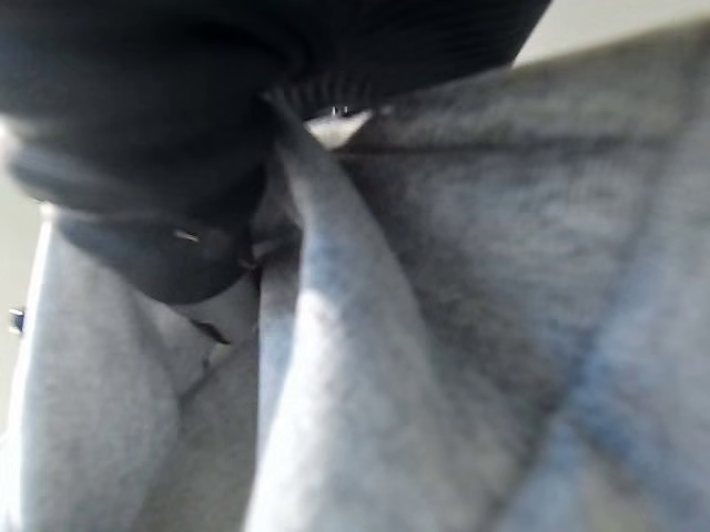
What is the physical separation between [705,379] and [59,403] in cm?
11.4

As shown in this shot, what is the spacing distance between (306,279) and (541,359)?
0.043 m

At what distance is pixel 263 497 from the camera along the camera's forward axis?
4.9 centimetres

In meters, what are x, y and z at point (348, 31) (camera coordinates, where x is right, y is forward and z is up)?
(0.002, 0.066, 0.047)

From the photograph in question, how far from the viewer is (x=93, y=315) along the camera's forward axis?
0.078m

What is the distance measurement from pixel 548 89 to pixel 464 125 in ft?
0.054

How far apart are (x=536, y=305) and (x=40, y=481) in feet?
0.339

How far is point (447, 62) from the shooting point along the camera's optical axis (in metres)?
0.080

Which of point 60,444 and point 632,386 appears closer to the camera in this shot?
point 632,386

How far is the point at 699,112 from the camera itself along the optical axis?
0.058 m

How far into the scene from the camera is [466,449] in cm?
5.2

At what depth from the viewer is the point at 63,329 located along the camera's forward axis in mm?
76

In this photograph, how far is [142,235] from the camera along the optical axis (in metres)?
0.068

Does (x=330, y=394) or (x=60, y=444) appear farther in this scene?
(x=60, y=444)

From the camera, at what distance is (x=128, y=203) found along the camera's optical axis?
0.197 feet

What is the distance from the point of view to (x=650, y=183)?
0.197 ft

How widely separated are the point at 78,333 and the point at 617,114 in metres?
0.117

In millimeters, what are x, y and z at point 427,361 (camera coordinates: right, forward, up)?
(15, 60, -14)

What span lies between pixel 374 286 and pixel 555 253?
0.034m

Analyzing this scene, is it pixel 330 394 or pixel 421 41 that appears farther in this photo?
pixel 421 41

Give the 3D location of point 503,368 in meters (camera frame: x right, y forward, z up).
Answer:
(0.029, 0.062, -0.015)
